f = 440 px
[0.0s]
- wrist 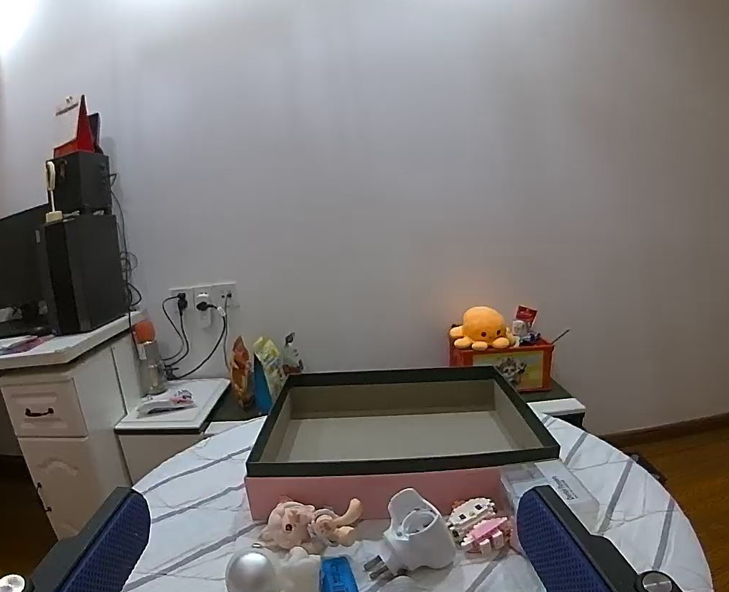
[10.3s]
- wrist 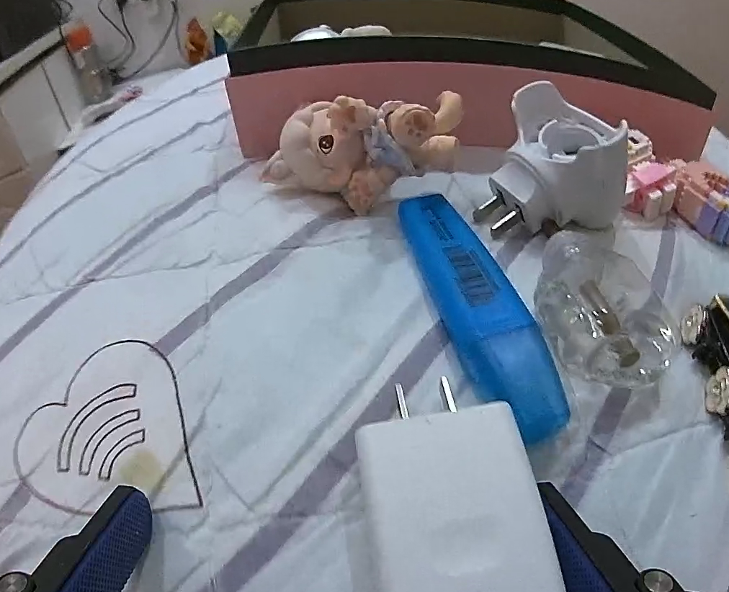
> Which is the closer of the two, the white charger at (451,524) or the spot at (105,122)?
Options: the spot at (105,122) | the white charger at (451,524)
the white charger at (451,524)
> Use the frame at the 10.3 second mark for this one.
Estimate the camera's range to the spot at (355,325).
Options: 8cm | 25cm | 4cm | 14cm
14cm
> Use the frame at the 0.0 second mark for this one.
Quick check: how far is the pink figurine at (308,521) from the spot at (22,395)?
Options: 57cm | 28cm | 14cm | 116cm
116cm
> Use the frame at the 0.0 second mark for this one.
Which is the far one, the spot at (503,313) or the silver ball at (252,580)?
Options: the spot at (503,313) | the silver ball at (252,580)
the spot at (503,313)
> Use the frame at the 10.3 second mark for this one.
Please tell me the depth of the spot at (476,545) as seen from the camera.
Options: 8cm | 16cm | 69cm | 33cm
8cm
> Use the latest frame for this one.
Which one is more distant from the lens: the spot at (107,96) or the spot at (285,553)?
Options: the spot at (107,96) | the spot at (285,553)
the spot at (107,96)
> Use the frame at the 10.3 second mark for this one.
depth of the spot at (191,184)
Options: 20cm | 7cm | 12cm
20cm
